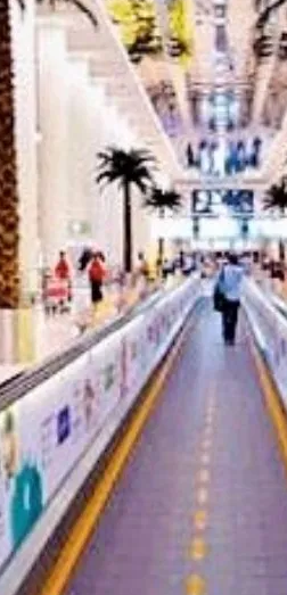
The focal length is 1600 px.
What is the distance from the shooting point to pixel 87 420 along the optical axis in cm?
1325

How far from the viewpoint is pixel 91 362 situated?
13.8 metres

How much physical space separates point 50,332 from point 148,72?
130 feet

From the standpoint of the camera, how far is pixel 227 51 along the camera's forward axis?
206 ft

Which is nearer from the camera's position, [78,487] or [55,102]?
[78,487]

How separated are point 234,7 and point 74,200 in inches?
473

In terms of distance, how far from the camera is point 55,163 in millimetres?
52618

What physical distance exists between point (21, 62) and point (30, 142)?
2254mm

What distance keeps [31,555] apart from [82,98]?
54.5m

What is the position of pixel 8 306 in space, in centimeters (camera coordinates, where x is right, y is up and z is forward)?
(-202, -14, 2395)

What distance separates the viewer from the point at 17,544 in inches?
344

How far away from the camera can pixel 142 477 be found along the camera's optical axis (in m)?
14.0

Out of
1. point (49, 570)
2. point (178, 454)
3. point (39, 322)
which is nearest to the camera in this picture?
point (49, 570)

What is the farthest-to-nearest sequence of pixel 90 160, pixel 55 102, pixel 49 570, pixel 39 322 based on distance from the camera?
pixel 90 160 → pixel 55 102 → pixel 39 322 → pixel 49 570

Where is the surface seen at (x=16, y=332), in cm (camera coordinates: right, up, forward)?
(-187, -52, 2358)

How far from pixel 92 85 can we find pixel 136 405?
4860cm

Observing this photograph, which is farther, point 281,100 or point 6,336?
point 281,100

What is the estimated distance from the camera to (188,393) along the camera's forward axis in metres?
22.5

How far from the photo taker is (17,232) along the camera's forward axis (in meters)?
24.3

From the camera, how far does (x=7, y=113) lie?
23472 millimetres

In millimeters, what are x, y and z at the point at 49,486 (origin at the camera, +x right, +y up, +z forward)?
(-608, -1222, 10292)

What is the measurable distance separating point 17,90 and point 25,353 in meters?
15.8

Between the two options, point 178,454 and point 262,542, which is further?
point 178,454
